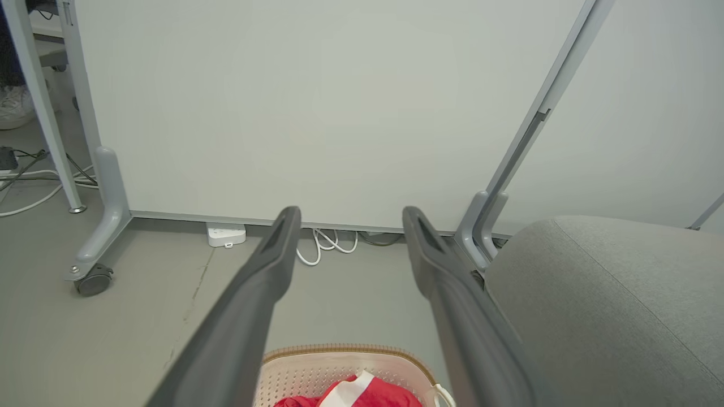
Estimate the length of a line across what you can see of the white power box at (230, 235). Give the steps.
True span ≈ 9.6 cm
Opposite edges: (207, 234), (245, 237)
Apparent span = √((245 - 207)² + (237 - 234)²) = 38 px
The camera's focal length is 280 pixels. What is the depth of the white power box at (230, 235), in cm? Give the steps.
Distance from the camera = focal length · true span / apparent span = 280 · 9.6 / 38 = 70.7 cm
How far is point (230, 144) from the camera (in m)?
0.612
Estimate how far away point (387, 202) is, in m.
0.777
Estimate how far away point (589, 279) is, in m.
0.447
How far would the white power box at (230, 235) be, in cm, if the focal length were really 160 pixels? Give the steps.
Distance from the camera = focal length · true span / apparent span = 160 · 9.6 / 38 = 40.4 cm
